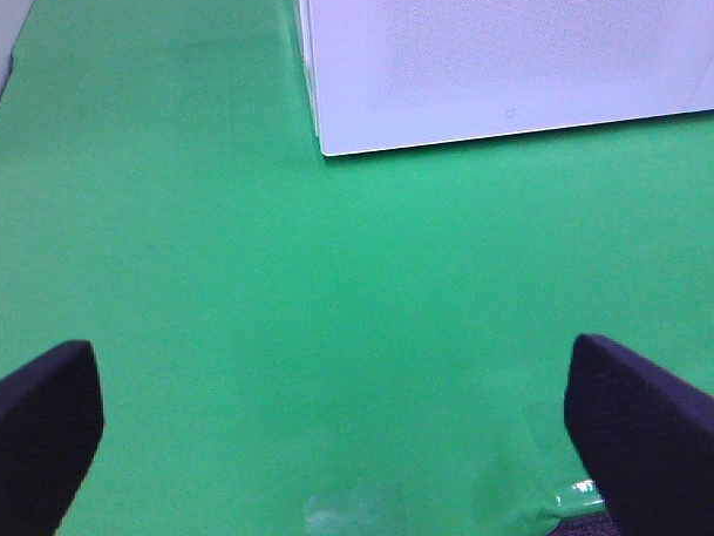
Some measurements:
1. Ignoring left and right, is the green cloth at x=313, y=327 up or down from the white microwave at x=457, y=55 in the picture?
down
2. Would the fingers be to the left of the white microwave at x=457, y=55 in this picture? Write 1 for yes and 0 for no.
1
3. Which direction, right or left, would a robot push the white microwave at x=457, y=55 to get it to the green cloth at x=313, y=327?
left
4. moving the gripper 0.1 m forward: do the fingertips end up short of the green cloth at x=313, y=327? Write 1 for yes and 0 for no.
1
